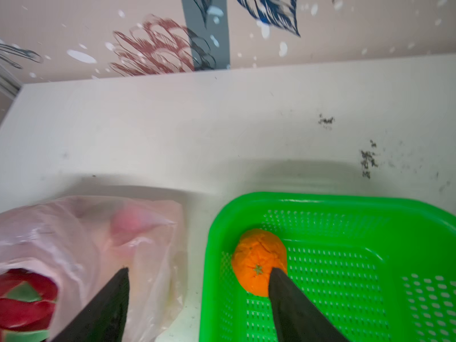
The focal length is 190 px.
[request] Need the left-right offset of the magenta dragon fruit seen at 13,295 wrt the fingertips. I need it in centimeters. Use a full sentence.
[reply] The left/right gap between the gripper fingers and the magenta dragon fruit seen at 13,295 measures 23.6 cm left.
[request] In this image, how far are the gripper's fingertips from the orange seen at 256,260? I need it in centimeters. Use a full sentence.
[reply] The orange seen at 256,260 is located 15.1 cm from the end effector's fingertips.
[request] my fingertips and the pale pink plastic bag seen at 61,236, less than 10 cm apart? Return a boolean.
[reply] false
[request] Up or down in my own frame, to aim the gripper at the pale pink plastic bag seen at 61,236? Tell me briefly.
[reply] The gripper should go down.
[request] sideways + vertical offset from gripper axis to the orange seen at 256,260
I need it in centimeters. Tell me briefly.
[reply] Move 6.7 cm right and 10.0 cm down.
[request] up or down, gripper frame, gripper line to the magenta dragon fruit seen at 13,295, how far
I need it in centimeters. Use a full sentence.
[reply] The up/down move of the end effector in its own frame that lines it up with the magenta dragon fruit seen at 13,295 is 15.8 cm down.
